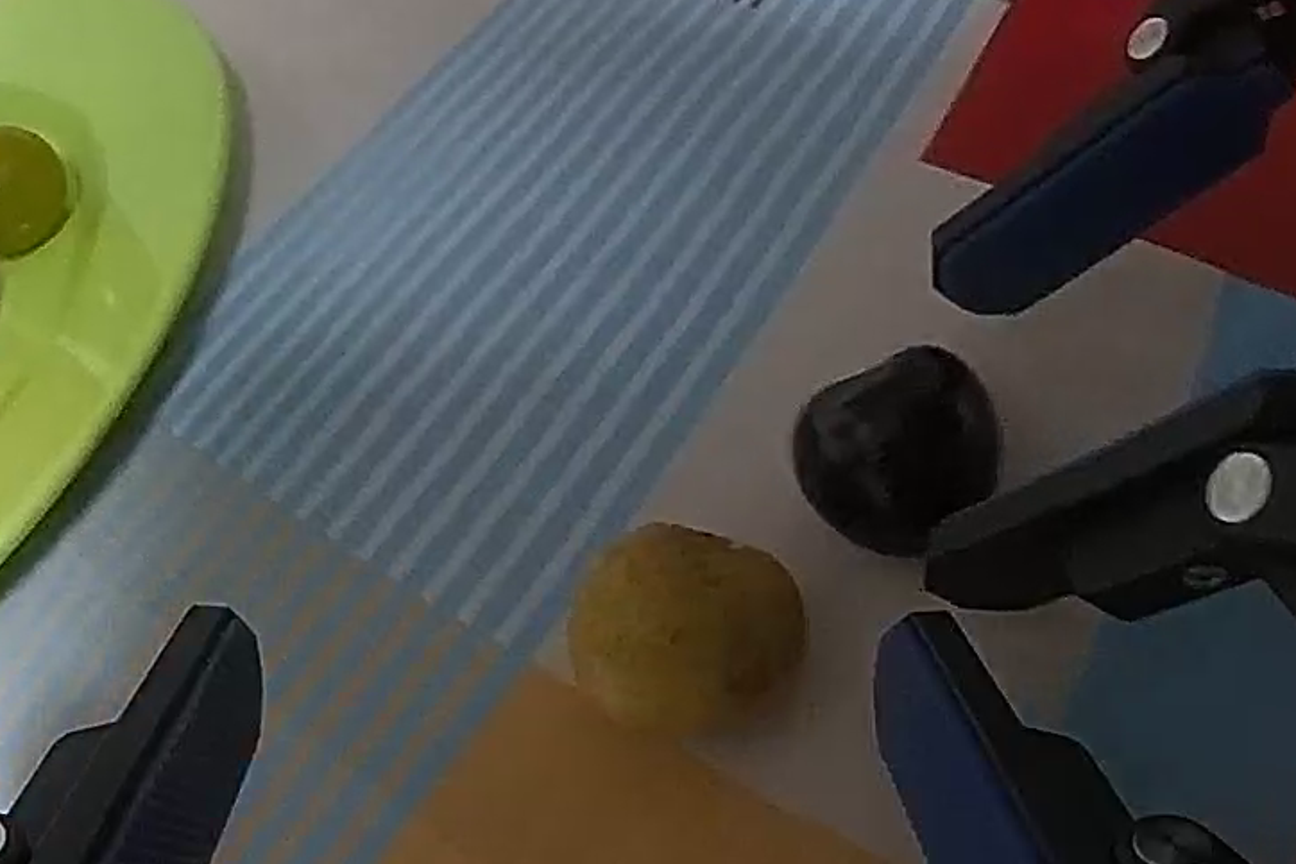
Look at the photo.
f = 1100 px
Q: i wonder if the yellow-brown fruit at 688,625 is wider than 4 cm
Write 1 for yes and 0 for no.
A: 0
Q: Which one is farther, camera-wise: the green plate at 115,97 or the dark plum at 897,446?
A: The green plate
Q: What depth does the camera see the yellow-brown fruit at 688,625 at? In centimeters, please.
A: 12.3 cm
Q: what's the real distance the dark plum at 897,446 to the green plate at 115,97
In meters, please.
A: 0.190 m
